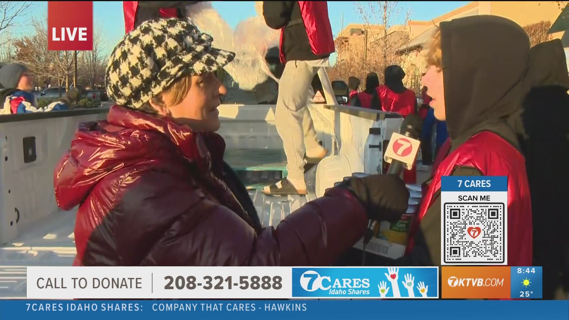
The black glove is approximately 0.3 feet in width.
